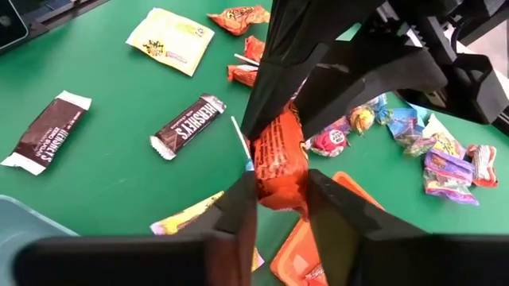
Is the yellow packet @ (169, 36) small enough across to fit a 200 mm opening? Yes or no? yes
